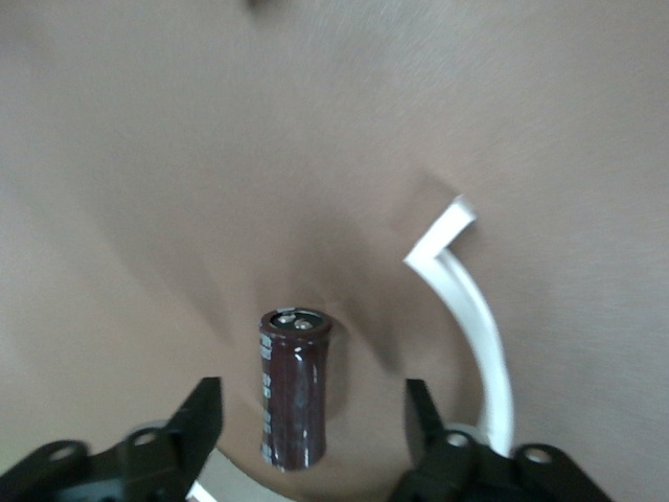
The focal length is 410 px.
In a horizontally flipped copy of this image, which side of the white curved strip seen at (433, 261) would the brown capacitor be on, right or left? right
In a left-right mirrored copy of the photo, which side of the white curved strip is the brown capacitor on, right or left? right
